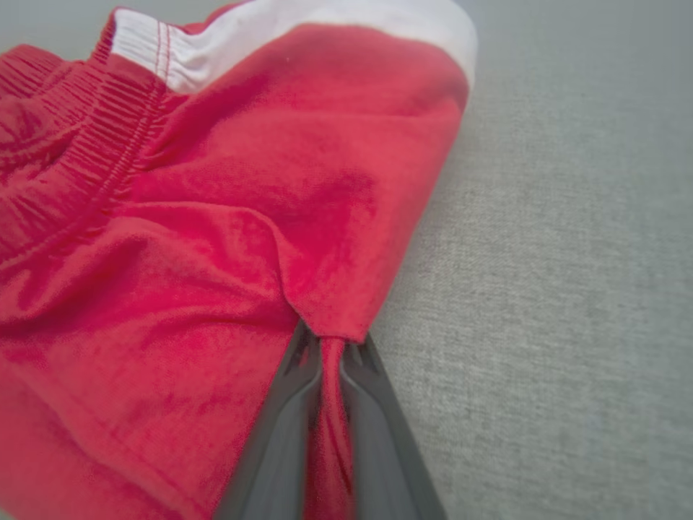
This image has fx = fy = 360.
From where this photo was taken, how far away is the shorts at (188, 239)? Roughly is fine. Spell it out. Twelve centimetres
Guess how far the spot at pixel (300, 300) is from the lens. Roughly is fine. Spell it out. Ten centimetres
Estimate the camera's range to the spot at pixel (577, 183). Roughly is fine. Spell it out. Thirteen centimetres
